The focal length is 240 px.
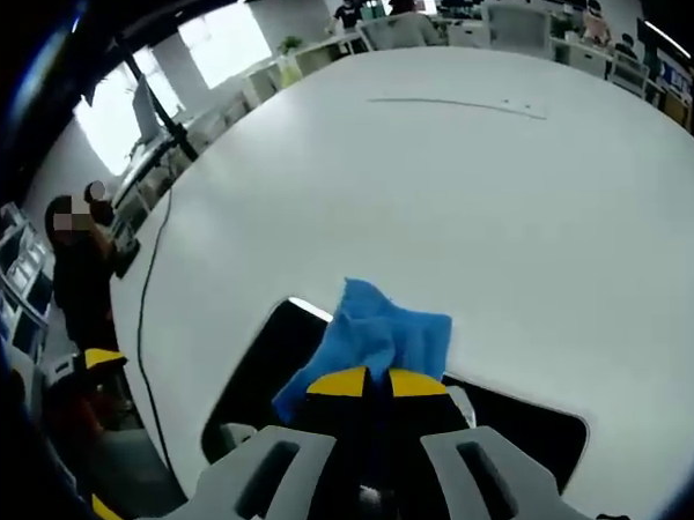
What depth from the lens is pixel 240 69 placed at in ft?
10.557

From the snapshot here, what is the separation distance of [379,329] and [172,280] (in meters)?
0.285

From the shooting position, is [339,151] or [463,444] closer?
[463,444]

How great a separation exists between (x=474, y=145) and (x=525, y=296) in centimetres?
17.4

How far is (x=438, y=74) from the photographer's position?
372mm

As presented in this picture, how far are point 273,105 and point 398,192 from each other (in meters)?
0.565

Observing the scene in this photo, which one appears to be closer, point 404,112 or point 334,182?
point 334,182

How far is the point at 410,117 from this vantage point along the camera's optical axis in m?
0.281

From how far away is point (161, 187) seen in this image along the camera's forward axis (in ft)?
9.158

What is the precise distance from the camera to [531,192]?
16.0 centimetres

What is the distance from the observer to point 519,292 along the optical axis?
0.126 m

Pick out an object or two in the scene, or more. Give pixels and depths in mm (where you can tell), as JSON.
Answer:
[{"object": "cloth", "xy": [376, 338], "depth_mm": 110}, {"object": "person", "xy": [81, 266]}, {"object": "mirror", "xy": [260, 370]}]

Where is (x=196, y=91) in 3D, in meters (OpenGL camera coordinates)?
(-2.759, 2.960, -2.936)

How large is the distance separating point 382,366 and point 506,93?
442 mm

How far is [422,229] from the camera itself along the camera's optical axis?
17.6cm

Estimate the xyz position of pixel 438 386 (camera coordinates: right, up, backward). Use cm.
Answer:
(3.6, -5.1, -8.4)

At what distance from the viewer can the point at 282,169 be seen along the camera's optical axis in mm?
299

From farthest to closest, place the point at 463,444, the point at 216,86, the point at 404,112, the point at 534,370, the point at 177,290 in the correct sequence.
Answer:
1. the point at 216,86
2. the point at 404,112
3. the point at 177,290
4. the point at 534,370
5. the point at 463,444
